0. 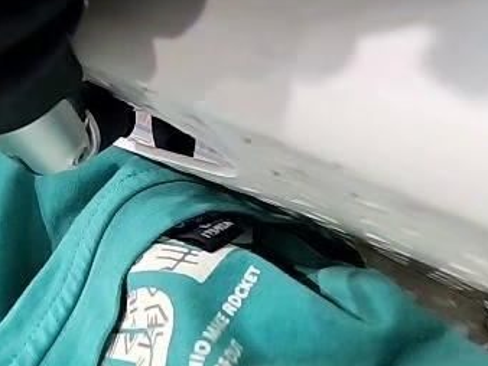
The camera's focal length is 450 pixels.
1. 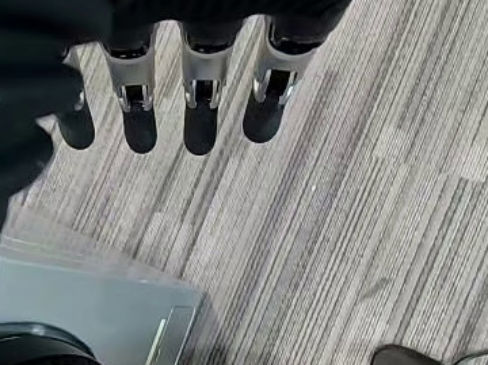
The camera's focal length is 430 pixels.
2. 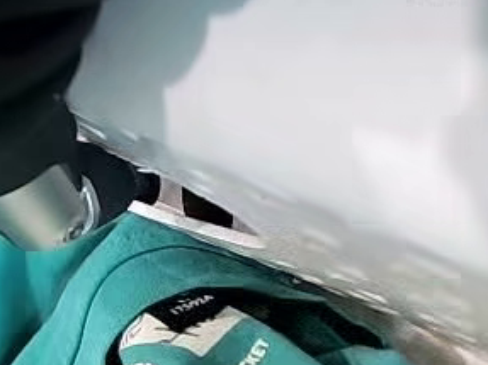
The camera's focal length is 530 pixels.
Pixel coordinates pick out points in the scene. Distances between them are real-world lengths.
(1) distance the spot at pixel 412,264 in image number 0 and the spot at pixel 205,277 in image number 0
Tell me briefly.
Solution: Around 5.5 cm.
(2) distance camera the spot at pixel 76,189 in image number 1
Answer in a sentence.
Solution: That's 80.9 cm.
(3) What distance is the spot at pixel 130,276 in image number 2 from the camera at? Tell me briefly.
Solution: 13.4 cm.
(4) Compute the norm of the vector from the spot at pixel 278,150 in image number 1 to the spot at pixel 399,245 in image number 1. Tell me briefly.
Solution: Around 23.1 cm, point to point.
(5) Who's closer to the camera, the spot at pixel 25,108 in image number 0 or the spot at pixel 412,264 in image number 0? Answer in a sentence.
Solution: It looks like the spot at pixel 25,108 in image number 0 is nearer.
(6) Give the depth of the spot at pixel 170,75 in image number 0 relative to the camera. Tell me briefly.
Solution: Somewhere near 7.3 cm.
